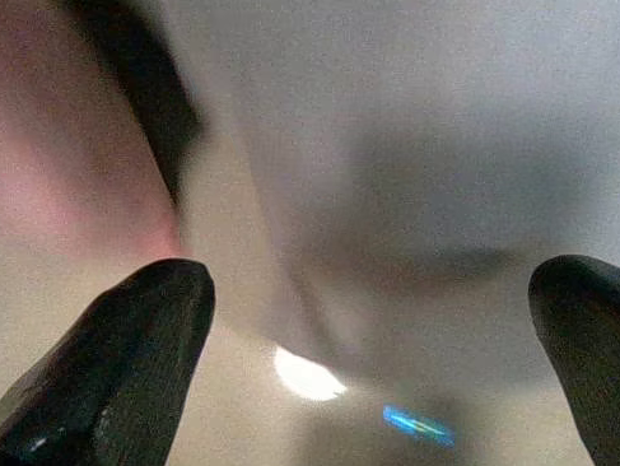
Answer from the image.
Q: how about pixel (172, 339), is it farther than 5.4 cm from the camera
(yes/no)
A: yes
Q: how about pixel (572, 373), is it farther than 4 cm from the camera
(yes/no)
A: yes
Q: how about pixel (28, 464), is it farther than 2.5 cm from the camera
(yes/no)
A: yes
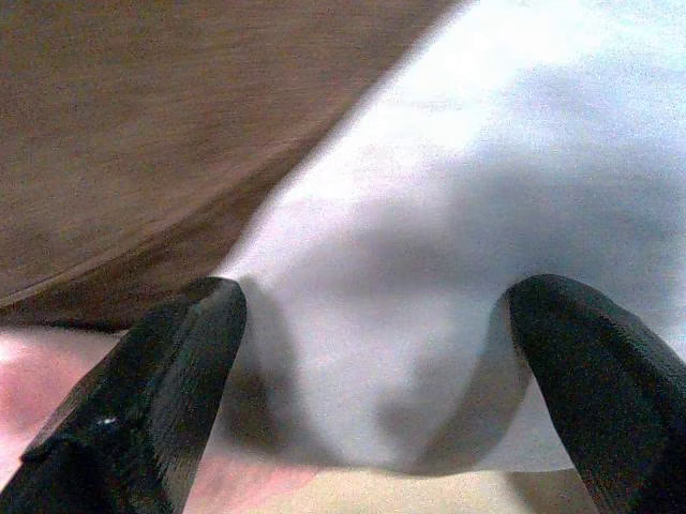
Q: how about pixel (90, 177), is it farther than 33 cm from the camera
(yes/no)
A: no
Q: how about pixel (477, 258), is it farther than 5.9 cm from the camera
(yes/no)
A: yes
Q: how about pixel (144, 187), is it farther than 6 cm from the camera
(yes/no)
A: yes
